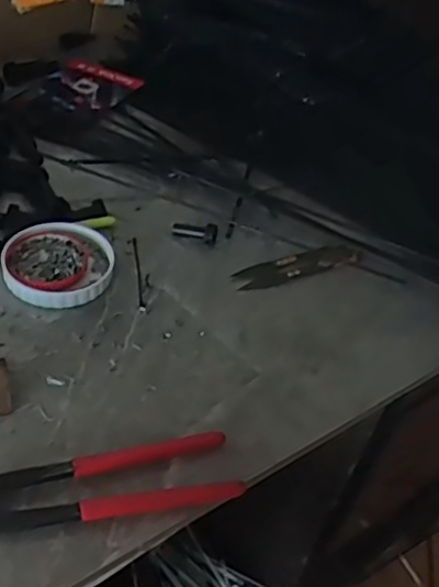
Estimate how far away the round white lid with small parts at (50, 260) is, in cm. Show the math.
Endpoints: (0, 265), (115, 265)
Physical size ≈ 9.4 cm
Size in the image = 115 - 0 = 115 px
Focal length ≈ 700 px
Distance = focal length · physical size / size in the image = 700 · 9.4 / 115 = 57.2 cm
